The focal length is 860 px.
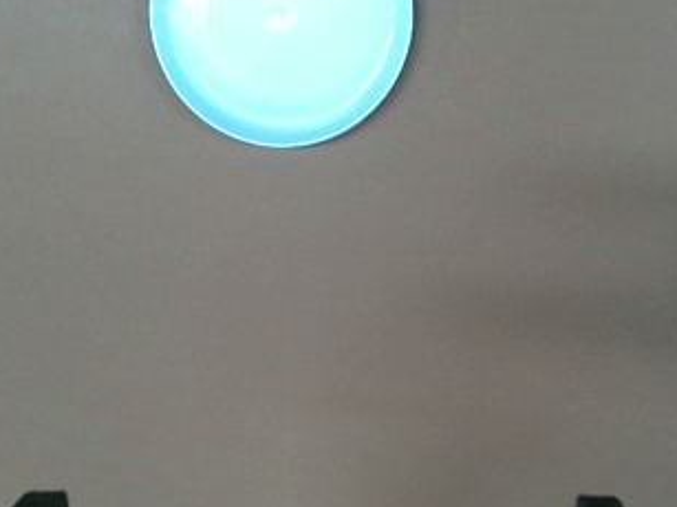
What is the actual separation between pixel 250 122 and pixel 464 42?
0.535 ft

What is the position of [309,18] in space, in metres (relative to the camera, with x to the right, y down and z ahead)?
(-0.020, -0.166, 0.598)

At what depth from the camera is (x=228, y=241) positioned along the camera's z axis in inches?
25.47

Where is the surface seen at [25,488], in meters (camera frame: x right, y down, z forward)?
(-0.253, 0.190, 0.708)

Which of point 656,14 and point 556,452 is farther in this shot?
point 556,452

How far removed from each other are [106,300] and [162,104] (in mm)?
158

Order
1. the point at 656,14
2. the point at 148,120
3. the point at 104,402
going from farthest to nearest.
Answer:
the point at 104,402
the point at 148,120
the point at 656,14

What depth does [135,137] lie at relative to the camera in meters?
0.635

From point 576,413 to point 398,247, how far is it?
0.190 meters

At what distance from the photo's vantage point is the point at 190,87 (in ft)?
2.008

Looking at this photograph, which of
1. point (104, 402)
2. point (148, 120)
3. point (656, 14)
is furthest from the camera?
point (104, 402)

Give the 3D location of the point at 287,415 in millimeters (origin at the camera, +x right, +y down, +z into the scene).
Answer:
(-39, 126, 675)

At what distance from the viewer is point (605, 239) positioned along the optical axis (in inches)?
24.57

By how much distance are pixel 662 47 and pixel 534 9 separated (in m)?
0.095

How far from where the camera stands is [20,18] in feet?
2.038

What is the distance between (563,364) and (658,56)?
0.238 m

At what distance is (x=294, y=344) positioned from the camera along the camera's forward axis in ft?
2.171

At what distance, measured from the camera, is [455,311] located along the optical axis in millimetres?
646

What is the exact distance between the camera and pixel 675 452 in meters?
0.657

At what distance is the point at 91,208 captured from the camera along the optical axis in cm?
65.0

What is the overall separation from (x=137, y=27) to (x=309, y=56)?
12.7 centimetres

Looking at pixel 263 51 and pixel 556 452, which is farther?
pixel 556 452
